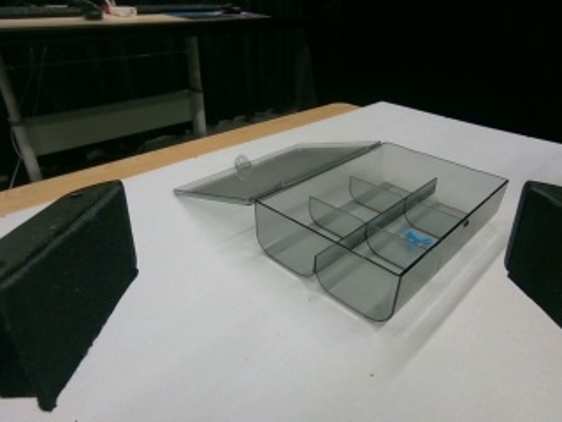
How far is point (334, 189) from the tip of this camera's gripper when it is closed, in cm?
25.1

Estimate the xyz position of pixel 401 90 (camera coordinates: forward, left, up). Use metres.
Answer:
(1.105, -0.352, 0.353)

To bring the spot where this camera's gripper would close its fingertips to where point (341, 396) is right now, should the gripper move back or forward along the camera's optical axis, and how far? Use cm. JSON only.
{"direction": "forward", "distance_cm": 8.7}

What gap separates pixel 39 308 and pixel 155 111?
6.563 ft

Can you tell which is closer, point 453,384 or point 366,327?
point 453,384

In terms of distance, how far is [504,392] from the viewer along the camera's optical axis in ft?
0.649

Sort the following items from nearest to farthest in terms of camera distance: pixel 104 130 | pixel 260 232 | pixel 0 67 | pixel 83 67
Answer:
1. pixel 260 232
2. pixel 0 67
3. pixel 104 130
4. pixel 83 67

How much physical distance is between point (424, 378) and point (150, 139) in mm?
2295

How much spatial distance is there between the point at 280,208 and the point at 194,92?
1776 millimetres

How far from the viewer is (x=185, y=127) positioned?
2.392 metres

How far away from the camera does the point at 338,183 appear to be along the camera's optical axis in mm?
361

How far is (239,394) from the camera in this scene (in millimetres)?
199

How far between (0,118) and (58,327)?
2.017m

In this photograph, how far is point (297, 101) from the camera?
1.735 m

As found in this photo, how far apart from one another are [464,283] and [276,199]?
15.4 centimetres

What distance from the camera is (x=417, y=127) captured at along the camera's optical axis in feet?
1.919

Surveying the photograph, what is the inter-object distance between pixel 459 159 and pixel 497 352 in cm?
31.3

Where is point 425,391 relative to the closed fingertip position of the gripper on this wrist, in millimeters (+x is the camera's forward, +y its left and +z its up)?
(88, -64, -94)

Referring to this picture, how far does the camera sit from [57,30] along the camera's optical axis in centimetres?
97.2

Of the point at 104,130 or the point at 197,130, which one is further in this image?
the point at 197,130

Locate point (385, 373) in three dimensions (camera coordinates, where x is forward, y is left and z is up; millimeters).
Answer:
(209, -58, -90)

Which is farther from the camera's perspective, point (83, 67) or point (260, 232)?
point (83, 67)

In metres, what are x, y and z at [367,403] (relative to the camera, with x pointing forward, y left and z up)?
(0.194, -0.045, -0.099)

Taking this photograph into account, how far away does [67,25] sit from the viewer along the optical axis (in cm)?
102.6

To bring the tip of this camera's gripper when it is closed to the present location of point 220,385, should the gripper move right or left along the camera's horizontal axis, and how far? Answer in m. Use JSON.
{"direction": "left", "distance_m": 0.045}

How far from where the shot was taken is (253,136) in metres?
0.585

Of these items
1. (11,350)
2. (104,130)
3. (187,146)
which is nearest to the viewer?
(11,350)
